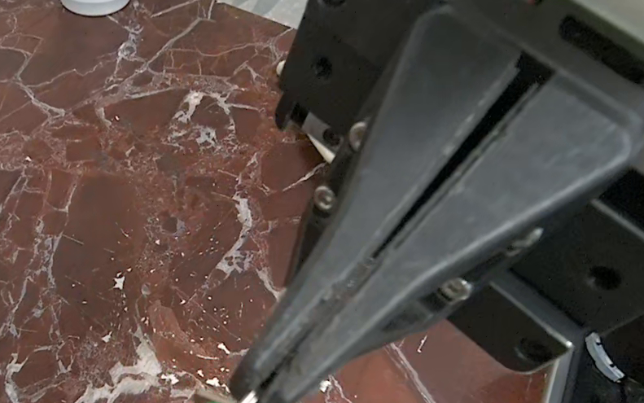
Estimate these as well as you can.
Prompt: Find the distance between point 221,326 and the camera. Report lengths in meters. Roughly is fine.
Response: 0.42

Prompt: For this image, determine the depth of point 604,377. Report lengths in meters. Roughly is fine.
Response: 0.46

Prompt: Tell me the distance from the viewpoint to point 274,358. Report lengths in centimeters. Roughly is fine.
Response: 10

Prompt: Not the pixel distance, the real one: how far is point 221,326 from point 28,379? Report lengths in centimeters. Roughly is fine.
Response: 15

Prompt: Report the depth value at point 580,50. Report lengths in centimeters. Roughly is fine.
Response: 14

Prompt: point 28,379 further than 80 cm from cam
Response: Nope.

